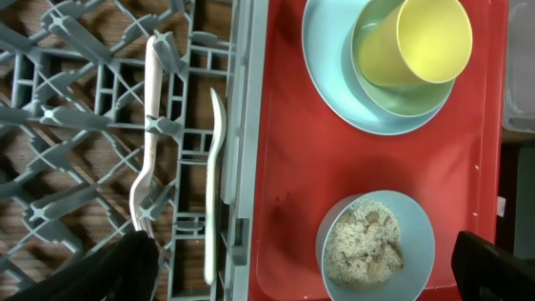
| the bowl at (400, 104) left-right relation to gripper | right |
| the bowl at (400, 104) axial distance ahead of gripper | 219 millimetres |
